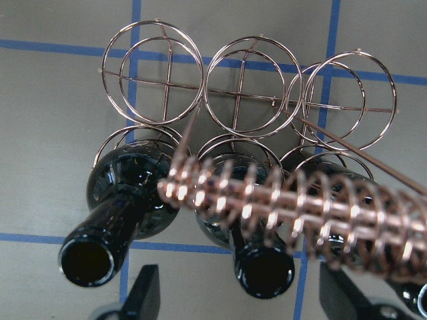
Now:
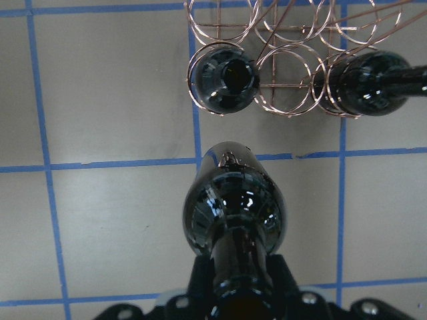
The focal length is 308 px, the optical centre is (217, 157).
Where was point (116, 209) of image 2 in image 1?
[16, 291]
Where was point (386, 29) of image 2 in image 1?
[376, 113]
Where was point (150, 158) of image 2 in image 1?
[64, 234]
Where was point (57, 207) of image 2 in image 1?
out of view
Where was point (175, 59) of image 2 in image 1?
[107, 118]
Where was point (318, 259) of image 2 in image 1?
out of view
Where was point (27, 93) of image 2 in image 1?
out of view
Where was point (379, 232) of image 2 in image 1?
out of view
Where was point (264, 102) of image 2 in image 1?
hidden
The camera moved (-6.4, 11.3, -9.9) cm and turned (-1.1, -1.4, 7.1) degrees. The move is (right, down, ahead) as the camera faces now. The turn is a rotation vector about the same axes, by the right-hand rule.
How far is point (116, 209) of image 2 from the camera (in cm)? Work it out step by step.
Same point in image 1: (16, 291)
Lens distortion: small
Corrected for the turn = (16, 291) rotated by (1.1, 1.4, -7.1) degrees = (45, 305)
Disparity in y = 305 − 209 = 96 px
Pixels from centre = 305 − 157 = 148 px
Depth = (focal length × move down − pixels from centre × move ahead) ÷ disparity = (308 × 11.3 − 148 × (-9.9)) ÷ 96 = (3480.4 − (-1465.2)) ÷ 96 = 4945.6 ÷ 96 = 51.5 cm
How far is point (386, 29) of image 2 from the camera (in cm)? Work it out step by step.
Same point in image 1: (376, 113)
Lens distortion: small
Corrected for the turn = (376, 113) rotated by (1.1, 1.4, -7.1) degrees = (379, 86)
Disparity in y = 86 − 29 = 57 px
Pixels from centre = 86 − 157 = -71 px
Depth = (focal length × move down − pixels from centre × move ahead) ÷ disparity = (308 × 11.3 − (-71) × (-9.9)) ÷ 57 = (3480.4 − 702.9) ÷ 57 = 2777.5 ÷ 57 = 48.7 cm
